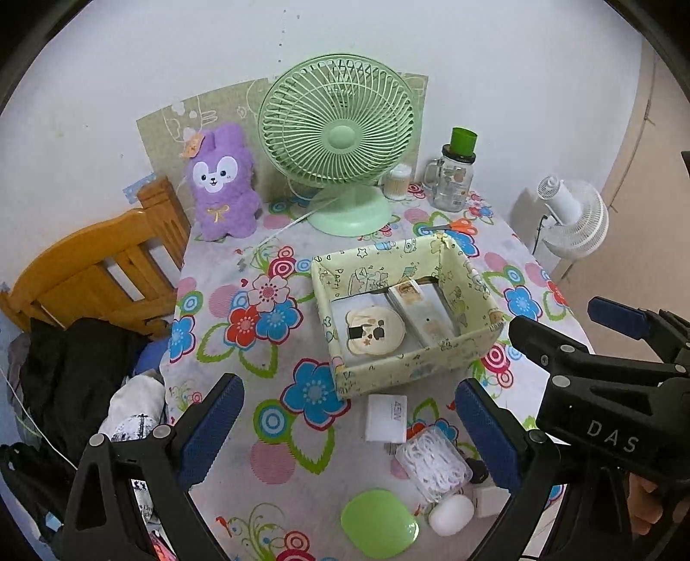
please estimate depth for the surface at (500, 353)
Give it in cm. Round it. 34 centimeters
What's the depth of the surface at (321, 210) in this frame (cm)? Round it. 49 centimeters
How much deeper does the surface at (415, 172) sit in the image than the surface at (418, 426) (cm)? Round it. 30 centimeters
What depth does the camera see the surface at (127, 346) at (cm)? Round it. 60 centimeters
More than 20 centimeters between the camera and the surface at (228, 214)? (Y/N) Y
